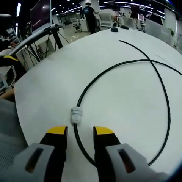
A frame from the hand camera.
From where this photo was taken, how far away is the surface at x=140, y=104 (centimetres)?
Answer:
15.0 cm, roughly.
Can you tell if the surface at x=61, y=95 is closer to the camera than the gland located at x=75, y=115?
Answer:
no
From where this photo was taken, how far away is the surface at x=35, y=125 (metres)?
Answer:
Estimated at 0.143 m.
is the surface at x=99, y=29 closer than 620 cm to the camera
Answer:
yes
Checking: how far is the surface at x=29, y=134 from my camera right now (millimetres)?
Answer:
I'd estimate 128 mm.
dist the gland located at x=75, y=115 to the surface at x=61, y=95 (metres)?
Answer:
It comes to 0.076 m.
